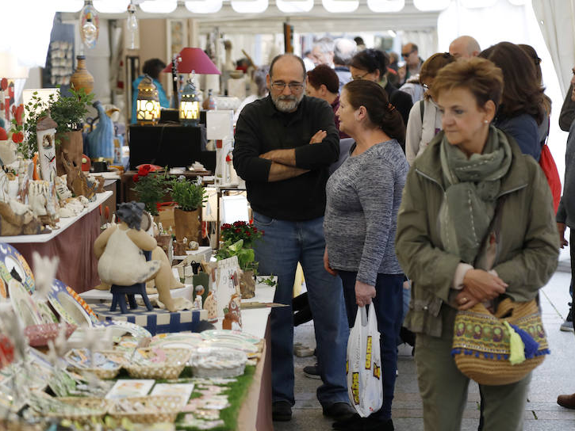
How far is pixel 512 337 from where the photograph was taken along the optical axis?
2.20m

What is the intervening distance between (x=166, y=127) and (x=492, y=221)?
16.0 ft

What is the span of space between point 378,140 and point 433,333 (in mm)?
1184

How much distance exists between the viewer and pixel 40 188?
10.0ft

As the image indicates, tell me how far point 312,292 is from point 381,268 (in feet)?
1.78

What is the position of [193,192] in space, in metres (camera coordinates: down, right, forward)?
(-0.12, -0.47, 4.24)

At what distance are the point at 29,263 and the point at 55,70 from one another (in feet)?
34.2

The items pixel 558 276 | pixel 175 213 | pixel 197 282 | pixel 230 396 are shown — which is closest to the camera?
pixel 230 396

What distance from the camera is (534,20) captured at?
7.49 m

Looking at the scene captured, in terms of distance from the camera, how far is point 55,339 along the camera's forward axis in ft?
7.33

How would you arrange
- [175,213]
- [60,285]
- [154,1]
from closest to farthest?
[60,285] → [175,213] → [154,1]

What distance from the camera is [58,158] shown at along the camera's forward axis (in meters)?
3.75

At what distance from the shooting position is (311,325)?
5.57 meters

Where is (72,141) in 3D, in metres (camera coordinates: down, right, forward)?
(-0.33, -0.96, 3.77)

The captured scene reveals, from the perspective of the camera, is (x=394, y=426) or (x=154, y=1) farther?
(x=154, y=1)

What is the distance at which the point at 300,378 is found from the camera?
448 cm

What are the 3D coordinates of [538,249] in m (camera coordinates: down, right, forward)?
(0.09, 0.69, 2.31)

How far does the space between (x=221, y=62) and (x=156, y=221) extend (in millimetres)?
10027

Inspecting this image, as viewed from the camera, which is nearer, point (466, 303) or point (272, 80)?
point (466, 303)

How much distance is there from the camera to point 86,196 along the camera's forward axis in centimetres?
382

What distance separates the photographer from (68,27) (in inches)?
510

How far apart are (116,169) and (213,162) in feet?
2.62

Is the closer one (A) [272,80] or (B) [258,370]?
(B) [258,370]
